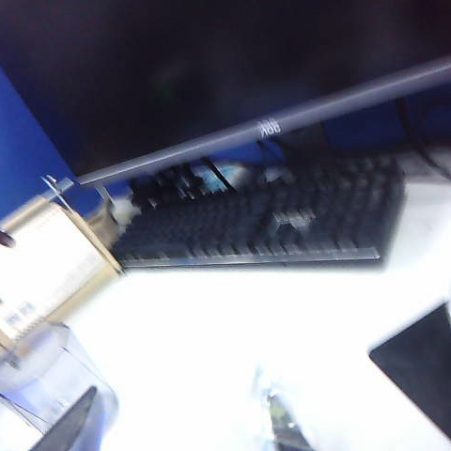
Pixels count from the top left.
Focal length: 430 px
remaining fingertip advance to the black keyboard at (326, 211): 342 millimetres
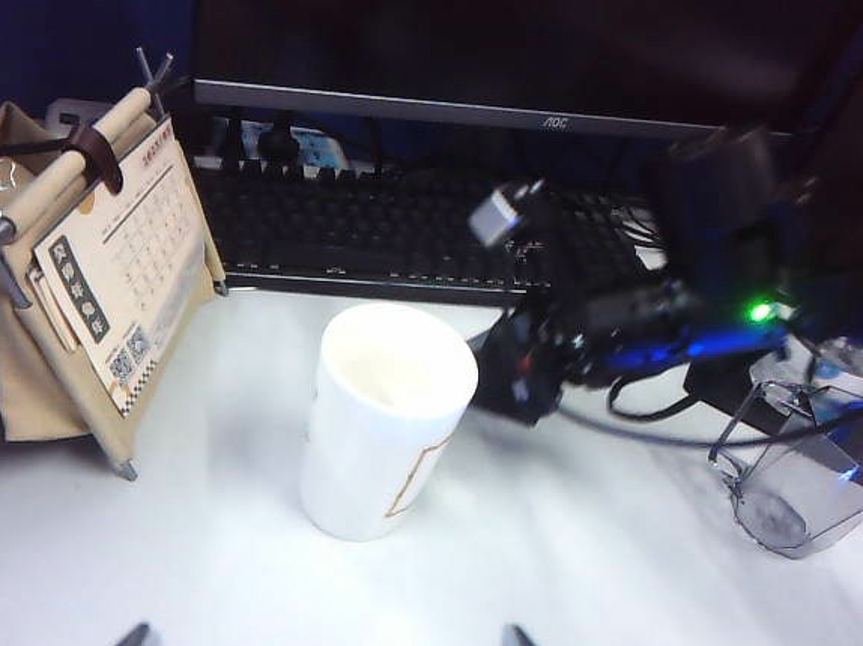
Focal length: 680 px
remaining fingertip advance to the white cup at (397, 376): 251 millimetres
